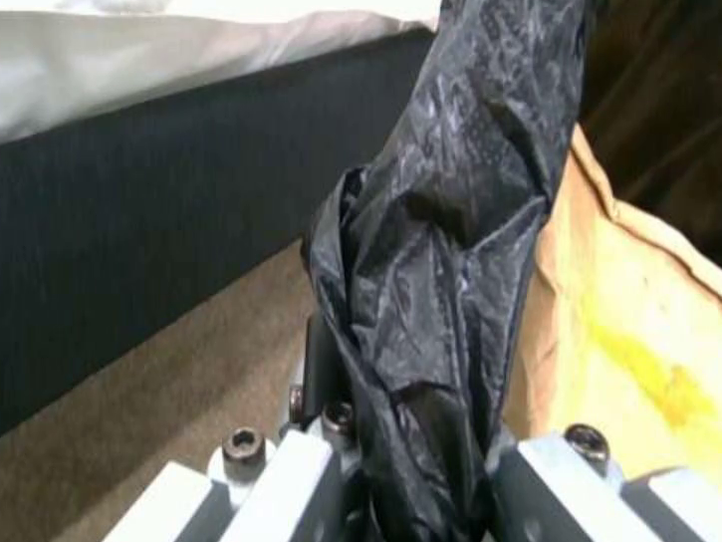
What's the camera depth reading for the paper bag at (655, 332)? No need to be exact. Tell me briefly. Maybe 0.15 m.
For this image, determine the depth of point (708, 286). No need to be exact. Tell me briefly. I'd estimate 0.15 m.
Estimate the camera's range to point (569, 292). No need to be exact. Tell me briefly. It's roughly 0.14 m from the lens.
